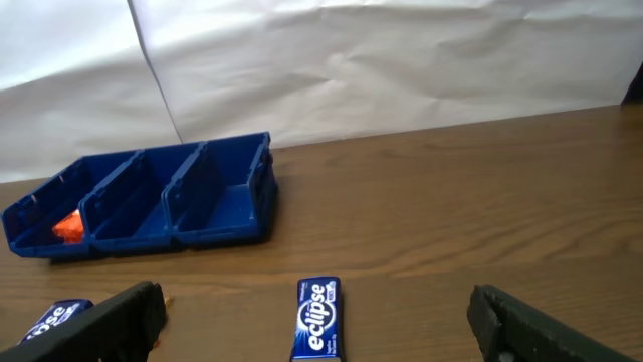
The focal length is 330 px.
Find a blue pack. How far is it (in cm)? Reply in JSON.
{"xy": [317, 333], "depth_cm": 24.5}
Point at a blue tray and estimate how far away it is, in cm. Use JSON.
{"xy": [168, 197], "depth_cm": 36.2}
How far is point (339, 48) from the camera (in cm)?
52.5
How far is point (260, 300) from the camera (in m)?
0.315
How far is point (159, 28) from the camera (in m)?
0.512
